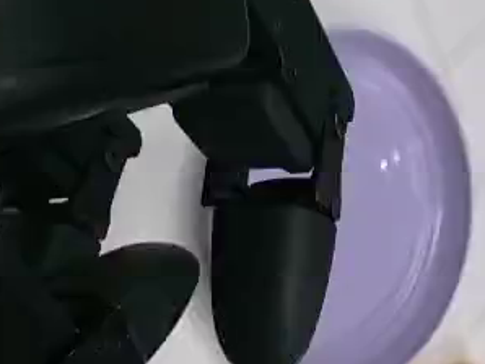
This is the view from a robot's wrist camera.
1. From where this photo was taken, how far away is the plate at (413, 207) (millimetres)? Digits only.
389
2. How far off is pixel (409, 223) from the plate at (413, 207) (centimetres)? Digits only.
1.0
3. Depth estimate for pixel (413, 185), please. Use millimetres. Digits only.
388
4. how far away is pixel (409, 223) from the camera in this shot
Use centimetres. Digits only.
38.8
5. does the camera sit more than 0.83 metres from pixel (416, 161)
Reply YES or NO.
NO
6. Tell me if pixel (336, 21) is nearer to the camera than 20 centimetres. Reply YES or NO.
NO
